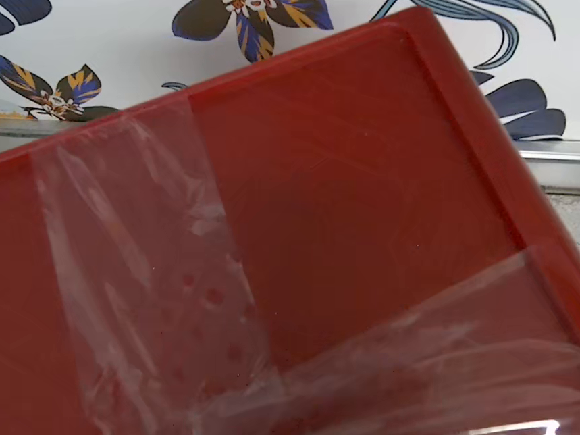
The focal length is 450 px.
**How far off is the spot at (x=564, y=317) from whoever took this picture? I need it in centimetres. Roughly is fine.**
Estimated at 10 centimetres.

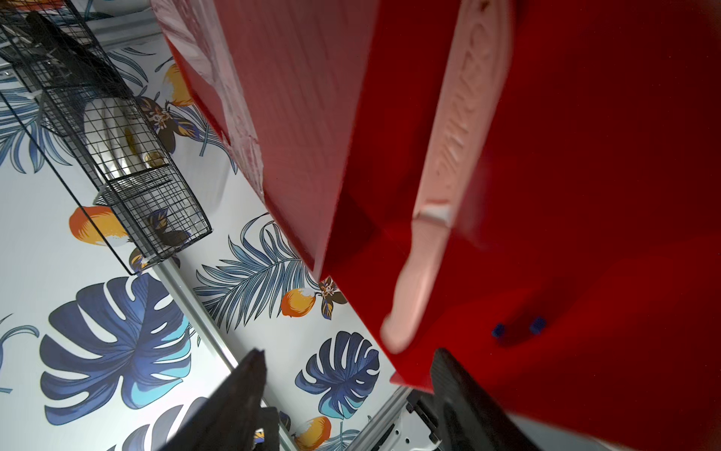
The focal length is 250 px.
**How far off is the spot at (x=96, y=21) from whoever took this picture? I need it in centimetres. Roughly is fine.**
Estimated at 43 centimetres.

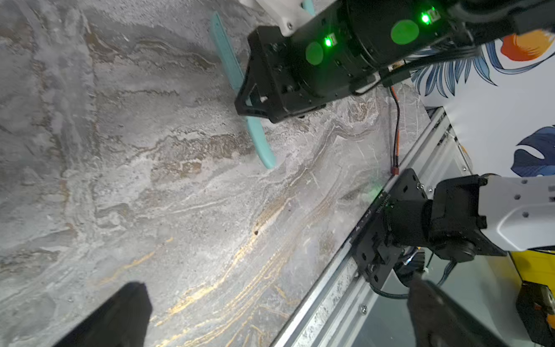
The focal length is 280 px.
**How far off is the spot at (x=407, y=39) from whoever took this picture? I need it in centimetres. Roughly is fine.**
Estimated at 16 centimetres.

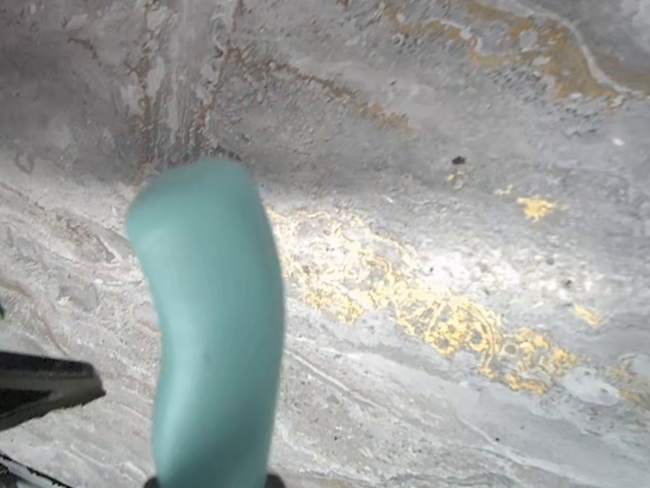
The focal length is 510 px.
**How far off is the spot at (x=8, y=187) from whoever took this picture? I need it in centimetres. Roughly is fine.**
Estimated at 26 centimetres.

